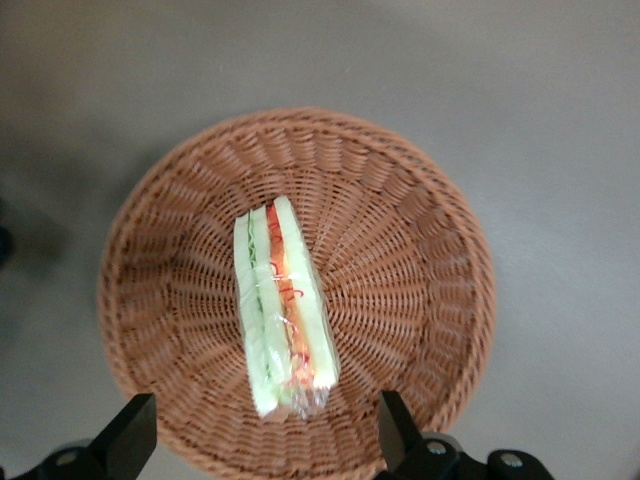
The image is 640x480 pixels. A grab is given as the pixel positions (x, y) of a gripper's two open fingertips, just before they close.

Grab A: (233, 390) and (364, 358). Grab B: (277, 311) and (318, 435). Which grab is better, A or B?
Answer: A

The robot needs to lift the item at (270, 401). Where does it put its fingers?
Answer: [[245, 392], [351, 333]]

